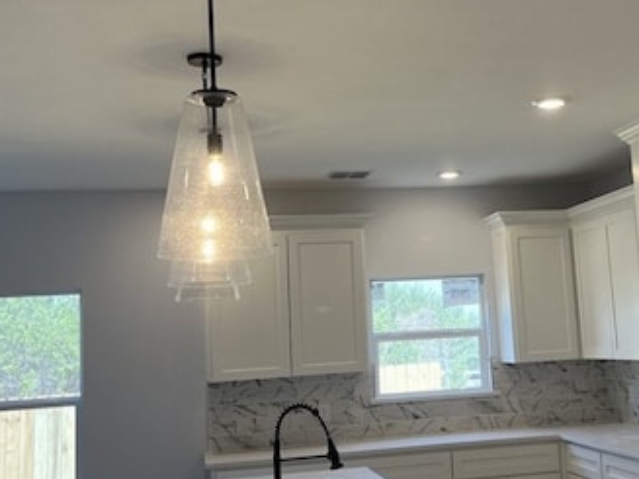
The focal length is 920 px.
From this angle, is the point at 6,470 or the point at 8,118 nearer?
the point at 8,118

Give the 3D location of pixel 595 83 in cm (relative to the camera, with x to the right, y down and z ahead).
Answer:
(112, -63, 362)

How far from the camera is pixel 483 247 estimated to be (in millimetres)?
6220

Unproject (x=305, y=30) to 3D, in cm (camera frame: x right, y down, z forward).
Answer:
(-4, -67, 296)

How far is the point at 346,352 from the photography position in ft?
18.8

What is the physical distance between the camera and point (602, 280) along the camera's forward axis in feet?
18.0

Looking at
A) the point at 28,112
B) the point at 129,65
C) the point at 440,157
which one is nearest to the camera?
the point at 129,65

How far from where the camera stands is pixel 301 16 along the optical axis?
283 centimetres

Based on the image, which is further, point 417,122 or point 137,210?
point 137,210

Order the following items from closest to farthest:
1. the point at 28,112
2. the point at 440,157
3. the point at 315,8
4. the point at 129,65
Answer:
the point at 315,8 → the point at 129,65 → the point at 28,112 → the point at 440,157

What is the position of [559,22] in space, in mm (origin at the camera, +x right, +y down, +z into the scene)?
(776, -702, 2895)

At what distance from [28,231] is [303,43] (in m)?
3.31

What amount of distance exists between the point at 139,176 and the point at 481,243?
229 cm

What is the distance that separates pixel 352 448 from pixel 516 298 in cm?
142

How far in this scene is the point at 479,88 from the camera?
370 cm

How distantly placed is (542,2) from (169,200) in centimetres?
125

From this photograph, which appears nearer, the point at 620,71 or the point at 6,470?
the point at 620,71

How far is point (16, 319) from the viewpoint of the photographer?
5.88 meters

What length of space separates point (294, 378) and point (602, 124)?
8.52 feet

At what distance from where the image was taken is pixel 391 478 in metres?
5.34

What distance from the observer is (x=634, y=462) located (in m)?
4.61

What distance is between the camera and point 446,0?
270 cm

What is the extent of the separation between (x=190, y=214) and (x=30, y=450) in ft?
12.7
